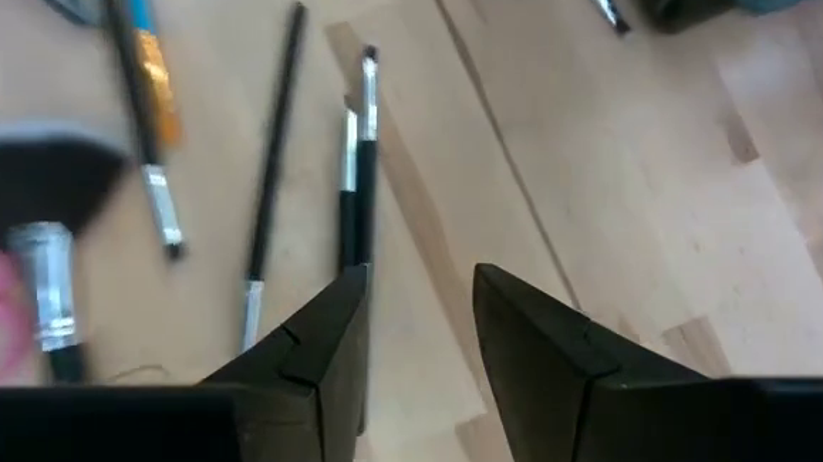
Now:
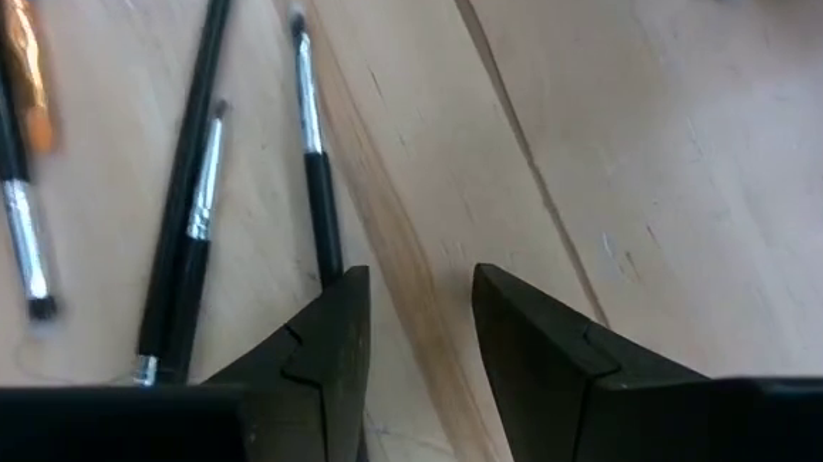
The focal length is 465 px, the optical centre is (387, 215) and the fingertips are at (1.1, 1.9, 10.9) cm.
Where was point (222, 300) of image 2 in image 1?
[302, 243]
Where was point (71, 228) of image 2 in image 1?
[192, 198]
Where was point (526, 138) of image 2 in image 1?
[502, 134]
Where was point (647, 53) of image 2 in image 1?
[579, 77]
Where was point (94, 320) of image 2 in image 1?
[211, 261]
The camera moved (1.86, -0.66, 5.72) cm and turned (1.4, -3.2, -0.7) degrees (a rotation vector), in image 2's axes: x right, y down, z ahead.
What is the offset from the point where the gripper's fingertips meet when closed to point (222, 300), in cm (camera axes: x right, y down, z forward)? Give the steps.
Same point in image 1: (302, 243)
Lens distortion: small
Corrected for the turn = (302, 243) rotated by (-1.4, 3.2, 0.7) degrees = (328, 253)
Shift in x = 328 - 222 = 106 px
Pixels from centre = 328 - 387 = -59 px
Depth = (focal length · move right - pixels from centre · move ahead) / shift = (465 · 1.86 - (-59) · 5.72) / 106 = (864.9 - (-337.48)) / 106 = 1202.38 / 106 = 11.3 cm
Right of the camera = (x - centre x) · depth / focal length = (222 - 387) · 11.3 / 465 = -4.0 cm
Down from the camera = (y - centre y) · depth / focal length = (300 - 215) · 11.3 / 465 = 2.1 cm
Offset = (right, down, depth) - fingertips = (-4.0, 2.1, 11.3) - (1.1, 1.9, 10.9) = (-5.1, 0.2, 0.4) cm
Would the fingertips close on that exact spot? no
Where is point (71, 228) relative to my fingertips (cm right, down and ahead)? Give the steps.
Same point in image 1: (192, 198)
Lens distortion: small
Corrected for the turn = (192, 198) rotated by (-1.4, 3.2, 0.7) degrees = (222, 207)
Shift in x = 222 - 71 = 151 px
Pixels from centre = 222 - 387 = -165 px
Depth = (focal length · move right - pixels from centre · move ahead) / shift = (465 · 1.86 - (-165) · 5.72) / 151 = (864.9 - (-943.8)) / 151 = 1808.7 / 151 = 12.0 cm
Right of the camera = (x - centre x) · depth / focal length = (71 - 387) · 12.0 / 465 = -8.2 cm
Down from the camera = (y - centre y) · depth / focal length = (228 - 215) · 12.0 / 465 = 0.3 cm
Offset = (right, down, depth) - fingertips = (-8.2, 0.3, 12.0) - (1.1, 1.9, 10.9) = (-9.3, -1.6, 1.1) cm
Would the fingertips close on that exact spot? no
